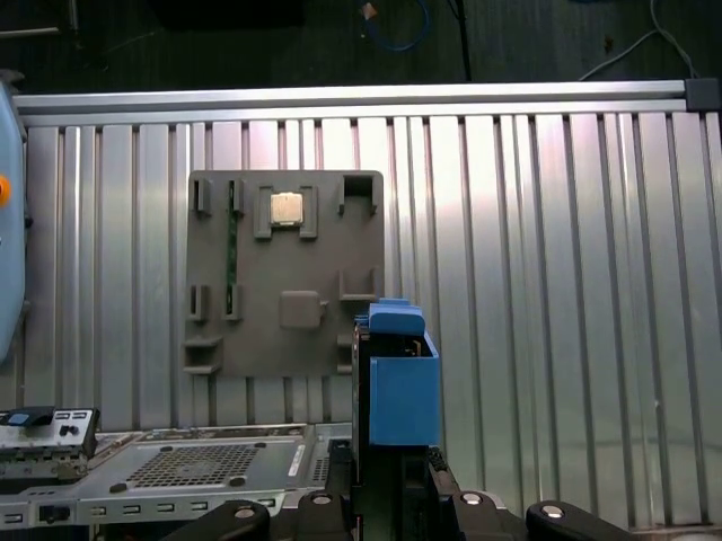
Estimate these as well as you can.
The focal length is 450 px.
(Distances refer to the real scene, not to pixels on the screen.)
Please compute the straight-line distance between pixel (x=273, y=82) and pixel (x=293, y=68). That's roughly 7.4 cm.
Checking: how far is pixel (x=273, y=82) from my camera right now? Maybe 130.0 cm.
Along the viewing direction, how far away is pixel (x=45, y=35)? 113.5 cm, roughly.
